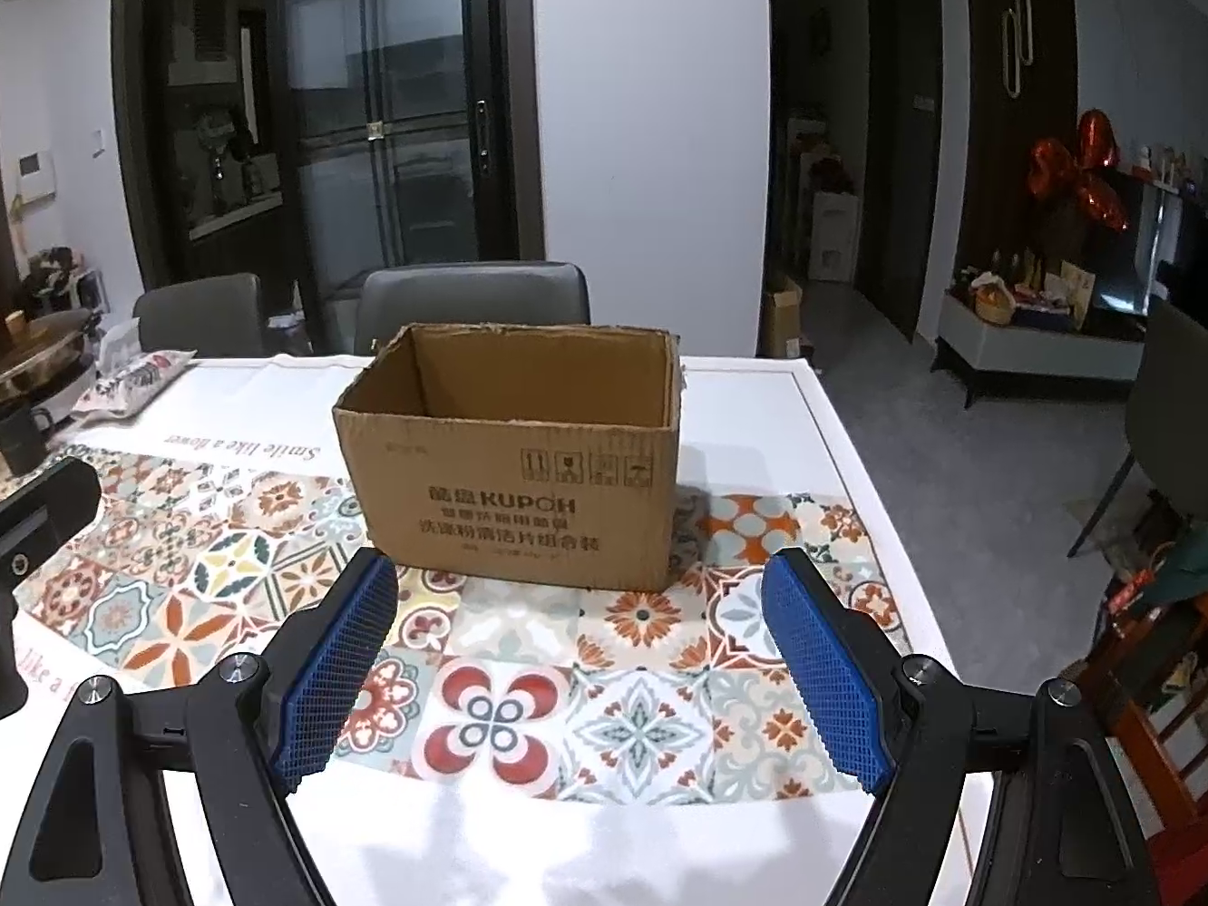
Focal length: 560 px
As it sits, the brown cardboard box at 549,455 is 15.1 cm tall.
